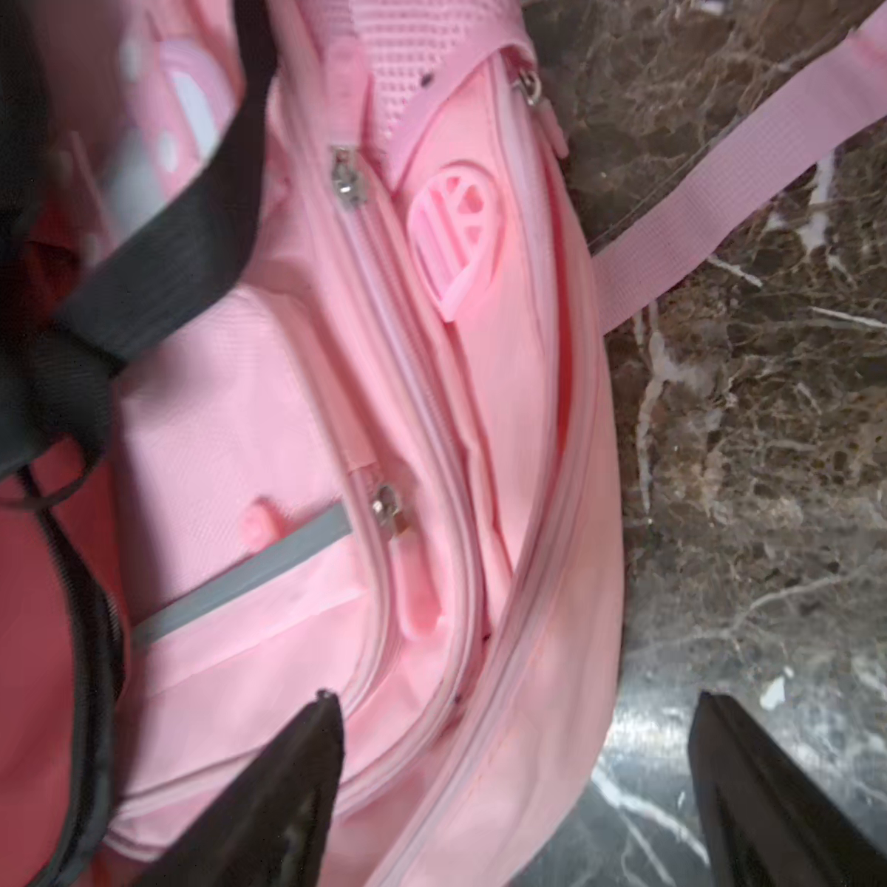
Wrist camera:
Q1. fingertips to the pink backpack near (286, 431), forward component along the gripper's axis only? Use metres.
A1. Around 0.088 metres.

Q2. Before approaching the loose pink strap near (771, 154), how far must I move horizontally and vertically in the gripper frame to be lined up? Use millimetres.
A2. Right by 78 millimetres, then up by 93 millimetres.

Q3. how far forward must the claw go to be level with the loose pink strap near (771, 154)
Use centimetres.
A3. Around 11.4 centimetres.

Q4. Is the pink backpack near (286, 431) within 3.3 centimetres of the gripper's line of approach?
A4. No.

